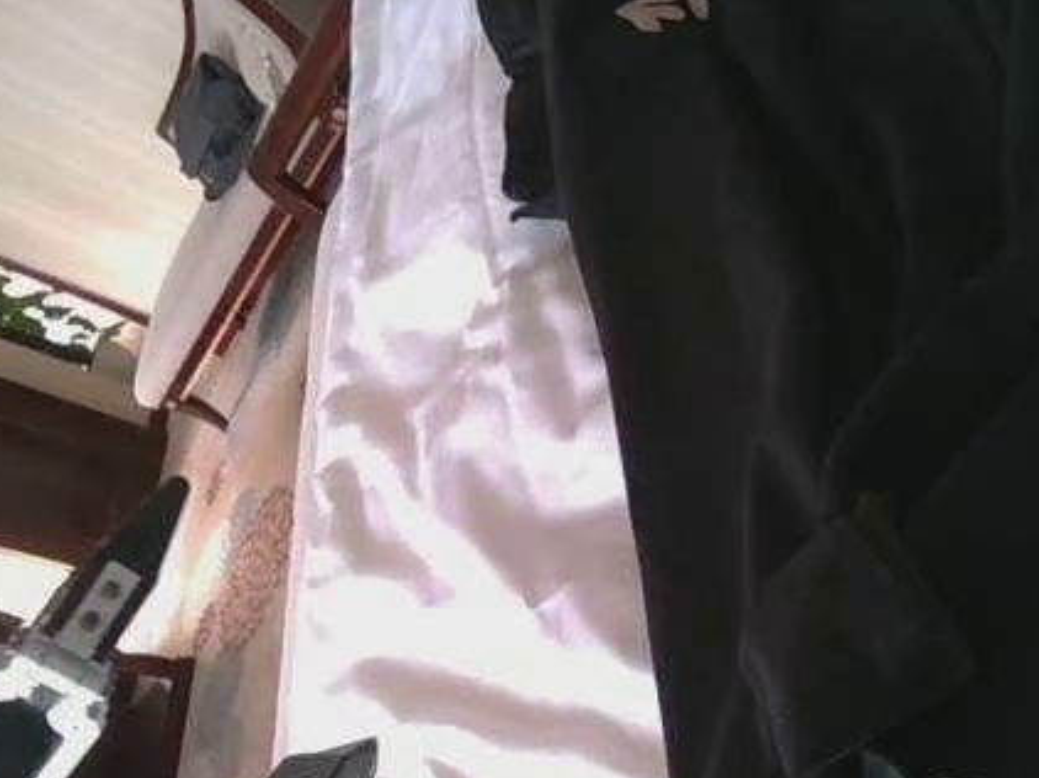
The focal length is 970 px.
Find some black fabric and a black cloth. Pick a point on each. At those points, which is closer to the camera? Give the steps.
Black fabric: at (215, 109), depth ≈ 317.1 cm
Black cloth: at (838, 166), depth ≈ 33.6 cm
Comparison: 33.6 < 317.1
Closer to the camera: black cloth
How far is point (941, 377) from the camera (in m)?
0.256
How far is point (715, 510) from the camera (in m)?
0.318
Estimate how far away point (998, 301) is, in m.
0.251
